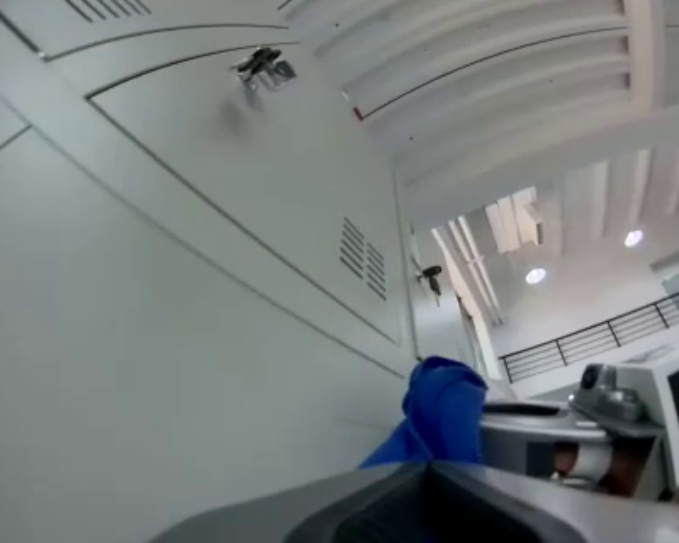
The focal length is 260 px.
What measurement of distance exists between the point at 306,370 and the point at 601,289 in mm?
6325

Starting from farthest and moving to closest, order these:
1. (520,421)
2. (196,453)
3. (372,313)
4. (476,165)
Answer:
(476,165) > (372,313) > (520,421) > (196,453)

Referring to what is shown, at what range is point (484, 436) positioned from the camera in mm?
96

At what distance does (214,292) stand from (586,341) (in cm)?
616.7

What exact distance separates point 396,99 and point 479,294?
450.7 centimetres

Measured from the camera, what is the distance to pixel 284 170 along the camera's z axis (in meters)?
0.196

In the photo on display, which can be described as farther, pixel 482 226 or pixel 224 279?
pixel 482 226

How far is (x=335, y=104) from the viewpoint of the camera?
387mm

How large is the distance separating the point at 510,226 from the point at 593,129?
3.489 metres

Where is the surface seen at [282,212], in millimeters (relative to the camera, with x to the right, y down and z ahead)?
(-37, -38, 173)

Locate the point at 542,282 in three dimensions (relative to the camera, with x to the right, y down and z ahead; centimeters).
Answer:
(447.3, 3.3, 459.8)

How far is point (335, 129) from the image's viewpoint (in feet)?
1.098

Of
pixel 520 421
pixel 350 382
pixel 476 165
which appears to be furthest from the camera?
pixel 476 165

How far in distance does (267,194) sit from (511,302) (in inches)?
244.15

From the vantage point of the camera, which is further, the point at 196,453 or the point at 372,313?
the point at 372,313

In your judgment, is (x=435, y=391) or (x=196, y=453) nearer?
(x=196, y=453)

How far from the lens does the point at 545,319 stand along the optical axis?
423.6 cm

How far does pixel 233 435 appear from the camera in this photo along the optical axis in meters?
0.082

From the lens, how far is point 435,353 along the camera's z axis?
280 millimetres

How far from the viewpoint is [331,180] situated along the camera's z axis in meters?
0.258

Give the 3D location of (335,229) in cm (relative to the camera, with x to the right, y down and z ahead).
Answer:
(-0.4, -3.4, 22.1)

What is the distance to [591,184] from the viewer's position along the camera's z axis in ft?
9.730

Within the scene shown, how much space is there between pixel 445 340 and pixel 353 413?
10.00 inches
